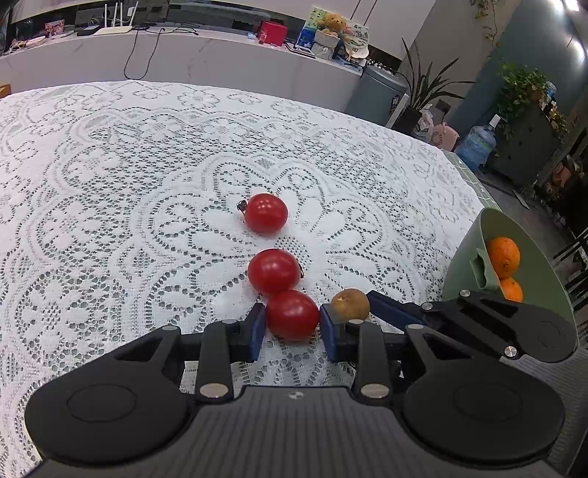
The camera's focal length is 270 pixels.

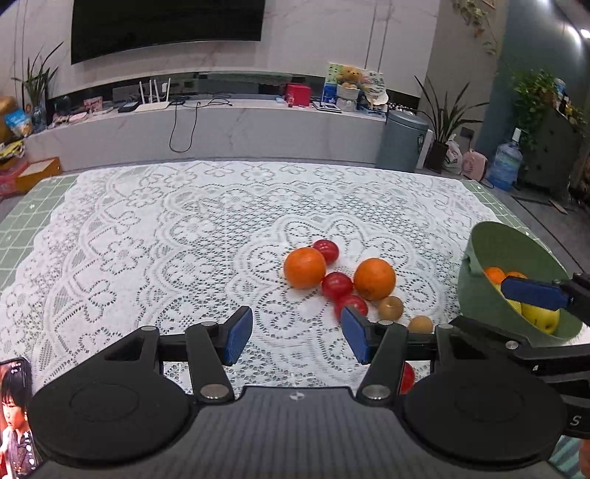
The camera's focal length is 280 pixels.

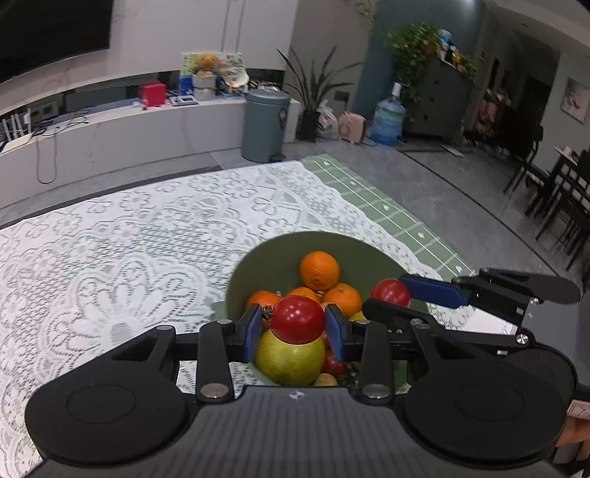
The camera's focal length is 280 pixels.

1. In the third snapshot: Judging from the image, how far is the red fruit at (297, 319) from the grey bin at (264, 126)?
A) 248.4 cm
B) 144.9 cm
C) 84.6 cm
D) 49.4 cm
B)
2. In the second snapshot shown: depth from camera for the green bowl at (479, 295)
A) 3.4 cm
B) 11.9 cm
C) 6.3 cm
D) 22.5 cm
D)
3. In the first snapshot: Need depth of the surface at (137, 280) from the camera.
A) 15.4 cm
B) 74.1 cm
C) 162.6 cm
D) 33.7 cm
A)
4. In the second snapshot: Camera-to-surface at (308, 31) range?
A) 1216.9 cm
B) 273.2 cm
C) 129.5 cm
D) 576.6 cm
C)
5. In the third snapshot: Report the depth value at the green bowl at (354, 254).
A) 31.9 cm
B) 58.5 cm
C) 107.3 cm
A)
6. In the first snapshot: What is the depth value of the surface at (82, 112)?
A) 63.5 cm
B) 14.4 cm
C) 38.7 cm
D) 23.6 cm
D)
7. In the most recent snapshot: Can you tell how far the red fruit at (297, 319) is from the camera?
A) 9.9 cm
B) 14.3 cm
B)
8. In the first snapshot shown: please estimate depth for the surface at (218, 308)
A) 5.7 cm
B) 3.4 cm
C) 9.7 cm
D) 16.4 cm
D)
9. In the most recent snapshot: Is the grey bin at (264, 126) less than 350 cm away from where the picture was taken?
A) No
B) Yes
B)
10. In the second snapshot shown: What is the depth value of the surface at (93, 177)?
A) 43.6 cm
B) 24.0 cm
A)
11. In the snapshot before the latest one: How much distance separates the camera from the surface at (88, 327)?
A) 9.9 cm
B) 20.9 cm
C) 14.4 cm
B)
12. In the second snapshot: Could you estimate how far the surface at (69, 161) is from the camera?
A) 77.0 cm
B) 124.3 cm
B)
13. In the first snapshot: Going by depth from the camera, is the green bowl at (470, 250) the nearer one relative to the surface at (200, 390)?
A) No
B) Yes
A)
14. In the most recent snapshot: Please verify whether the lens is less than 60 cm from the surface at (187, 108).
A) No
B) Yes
A)
